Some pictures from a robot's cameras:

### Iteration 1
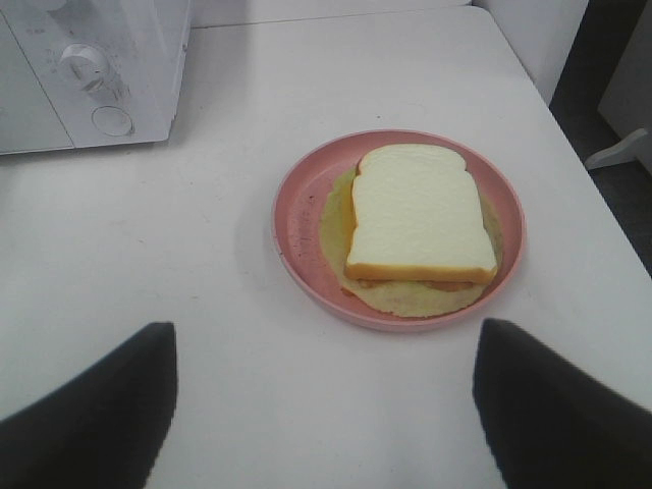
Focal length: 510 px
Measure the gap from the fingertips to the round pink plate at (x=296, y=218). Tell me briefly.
That's about 331 mm.

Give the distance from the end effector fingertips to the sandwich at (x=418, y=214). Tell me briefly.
286 mm away.


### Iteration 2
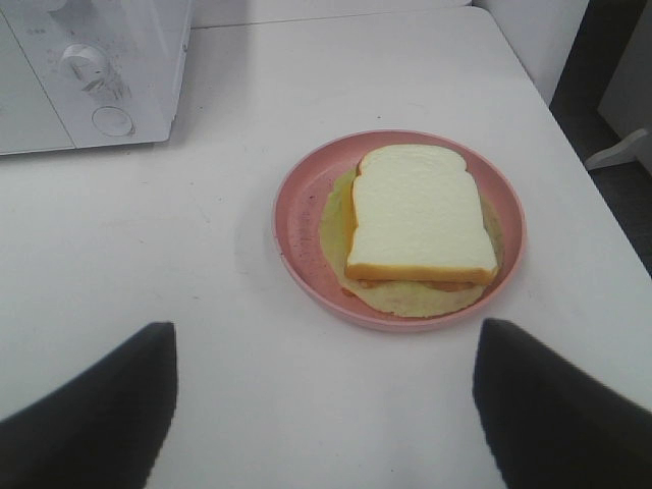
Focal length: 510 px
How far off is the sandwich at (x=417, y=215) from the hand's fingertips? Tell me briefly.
The gap is 286 mm.

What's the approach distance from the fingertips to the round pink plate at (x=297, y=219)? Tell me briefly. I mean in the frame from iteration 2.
About 320 mm.

